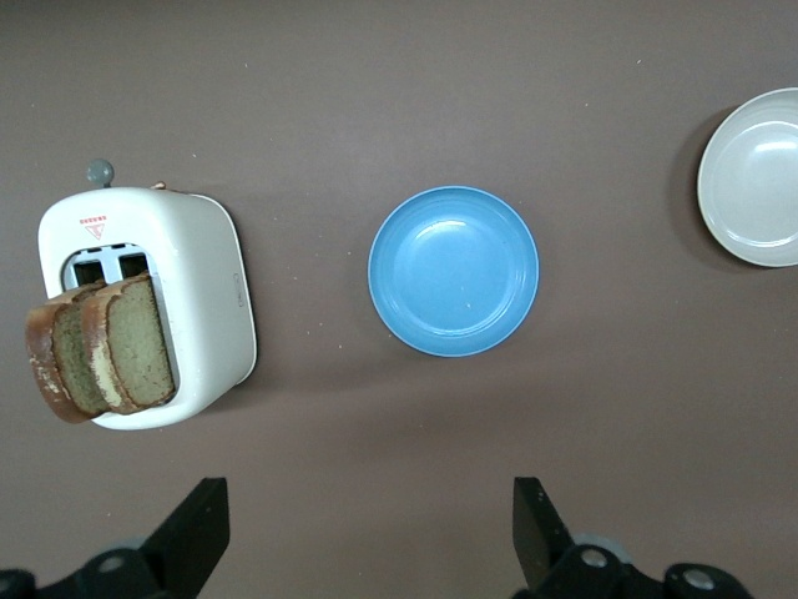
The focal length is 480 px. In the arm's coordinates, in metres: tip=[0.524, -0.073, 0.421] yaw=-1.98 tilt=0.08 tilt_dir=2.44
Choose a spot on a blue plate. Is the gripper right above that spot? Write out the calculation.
Blue plate: at (453, 261)
Where the gripper would land: (402, 300)
Error right in the picture ~ 0.062 m
Error up in the picture ~ 0.044 m
Picture right, in the arm's axes = (cos(yaw), sin(yaw)) = (cos(-1.98), sin(-1.98)) = (-0.398, -0.917)
Picture up, in the arm's axes = (-sin(yaw), cos(yaw)) = (0.917, -0.398)
Move = error right * picture right + error up * picture up = 0.062 * (-0.398, -0.917) + 0.044 * (0.917, -0.398) = (0.016, -0.074) m
Goal = tip + move = (0.524, -0.073) + (0.016, -0.074) = (0.540, -0.147) m
Distance to move = sqrt(0.016**2 + (-0.074)**2) = 0.076 m
Lined up (within 0.02 m)? 0.076 >= 0.02, so no
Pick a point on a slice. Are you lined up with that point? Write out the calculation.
Slice: at (65, 377)
Where the gripper would land: (402, 300)
Error right in the picture ~ -0.255 m
Error up in the picture ~ -0.021 m
Picture right, in the arm's axes = (cos(yaw), sin(yaw)) = (cos(-1.98), sin(-1.98)) = (-0.398, -0.917)
Picture up, in the arm's axes = (-sin(yaw), cos(yaw)) = (0.917, -0.398)
Move = error right * picture right + error up * picture up = -0.255 * (-0.398, -0.917) + (-0.021) * (0.917, -0.398) = (0.082, 0.242) m
Goal = tip + move = (0.524, -0.073) + (0.082, 0.242) = (0.606, 0.169) m
Distance to move = sqrt(0.082**2 + 0.242**2) = 0.256 m
Lined up (within 0.02 m)? 0.256 >= 0.02, so no
